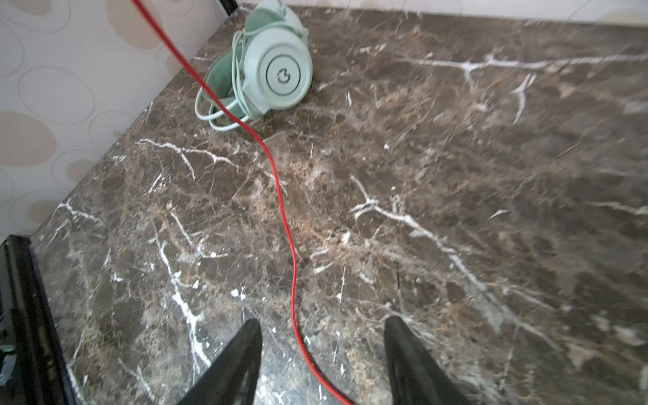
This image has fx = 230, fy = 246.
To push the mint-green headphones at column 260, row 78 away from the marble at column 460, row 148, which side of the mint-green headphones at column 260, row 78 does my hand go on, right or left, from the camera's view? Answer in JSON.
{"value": "right"}

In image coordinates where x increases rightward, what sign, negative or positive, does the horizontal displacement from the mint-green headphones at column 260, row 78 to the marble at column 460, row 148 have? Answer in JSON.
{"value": "positive"}

